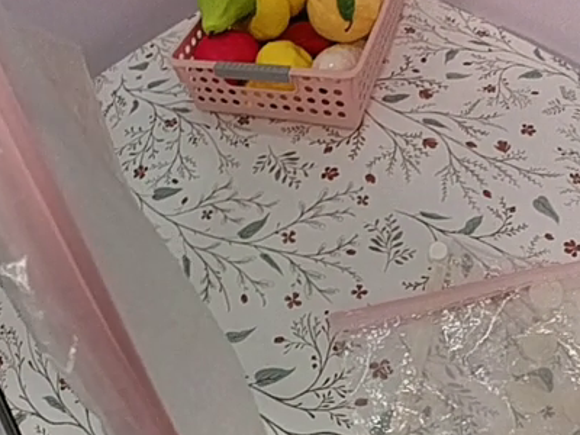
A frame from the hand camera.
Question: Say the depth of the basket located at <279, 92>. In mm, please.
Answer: Estimated at 485 millimeters.

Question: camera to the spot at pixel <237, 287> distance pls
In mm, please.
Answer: The depth is 419 millimeters.

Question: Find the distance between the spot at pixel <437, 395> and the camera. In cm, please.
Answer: That's 33.7 centimeters.

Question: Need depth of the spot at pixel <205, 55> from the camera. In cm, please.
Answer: Roughly 51.0 centimeters.

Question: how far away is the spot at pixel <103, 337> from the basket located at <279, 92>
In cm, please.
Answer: It comes to 41.5 centimeters.

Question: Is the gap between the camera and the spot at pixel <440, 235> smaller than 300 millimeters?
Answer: No.

